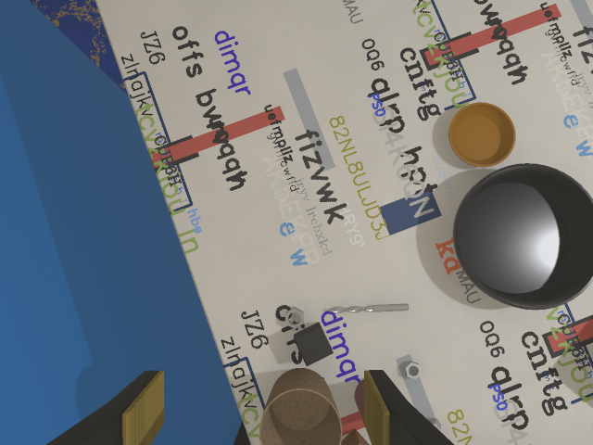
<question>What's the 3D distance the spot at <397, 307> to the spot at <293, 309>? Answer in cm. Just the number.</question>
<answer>9</answer>
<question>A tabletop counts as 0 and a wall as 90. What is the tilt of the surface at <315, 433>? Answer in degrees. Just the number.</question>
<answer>86</answer>
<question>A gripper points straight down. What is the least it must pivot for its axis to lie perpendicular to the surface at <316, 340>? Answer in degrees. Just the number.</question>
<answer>0</answer>
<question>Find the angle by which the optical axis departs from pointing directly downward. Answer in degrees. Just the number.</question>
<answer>6</answer>
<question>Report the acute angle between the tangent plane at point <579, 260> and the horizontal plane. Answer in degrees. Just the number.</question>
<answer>65</answer>
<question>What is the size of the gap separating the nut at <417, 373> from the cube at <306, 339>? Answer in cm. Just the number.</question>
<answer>7</answer>
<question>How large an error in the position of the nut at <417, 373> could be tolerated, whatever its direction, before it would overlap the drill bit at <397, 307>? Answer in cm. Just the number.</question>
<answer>4</answer>
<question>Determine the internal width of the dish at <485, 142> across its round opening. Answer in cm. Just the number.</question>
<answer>6</answer>
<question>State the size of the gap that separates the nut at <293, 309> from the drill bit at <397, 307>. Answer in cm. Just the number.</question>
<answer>2</answer>
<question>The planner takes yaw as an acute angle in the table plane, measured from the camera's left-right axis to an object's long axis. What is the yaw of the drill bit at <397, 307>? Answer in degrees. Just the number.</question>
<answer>2</answer>
